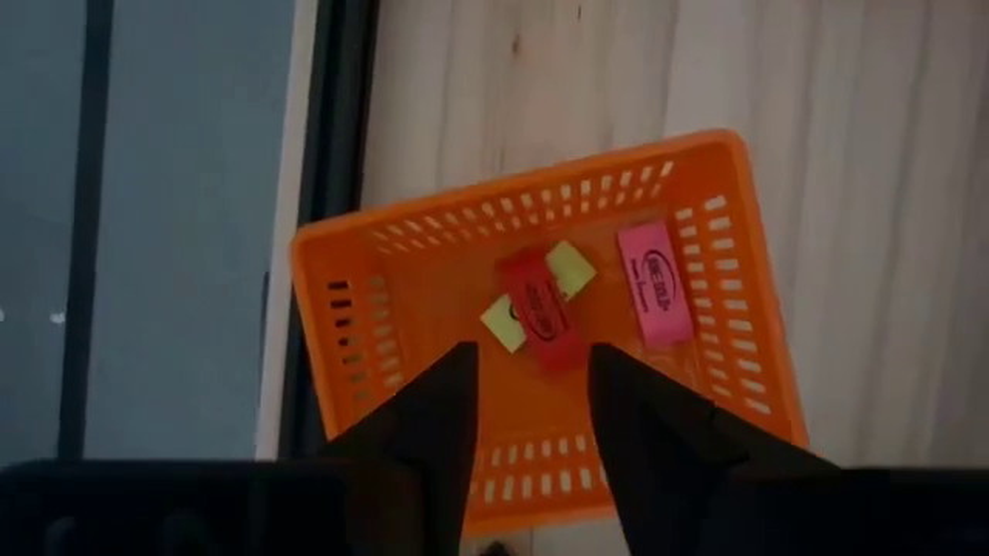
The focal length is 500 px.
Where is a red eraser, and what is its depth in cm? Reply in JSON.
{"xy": [558, 346], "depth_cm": 20.0}
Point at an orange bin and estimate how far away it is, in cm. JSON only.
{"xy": [393, 263], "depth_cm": 21.5}
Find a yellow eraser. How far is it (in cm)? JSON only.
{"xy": [572, 269], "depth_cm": 20.3}
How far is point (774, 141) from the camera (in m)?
0.201
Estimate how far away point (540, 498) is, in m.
0.177
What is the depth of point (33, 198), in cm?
91.5
